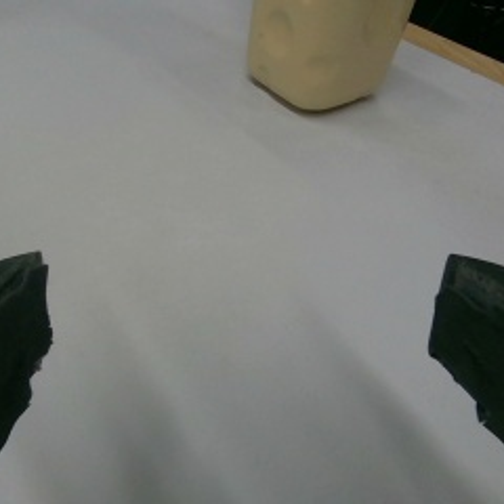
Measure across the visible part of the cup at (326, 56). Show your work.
Physical span ≈ 9.9 cm
Edges: (248, 56), (393, 56)
Apparent span = 393 - 248 = 145 px
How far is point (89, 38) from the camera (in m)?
0.39
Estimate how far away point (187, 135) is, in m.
0.30
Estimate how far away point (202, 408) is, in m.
0.17
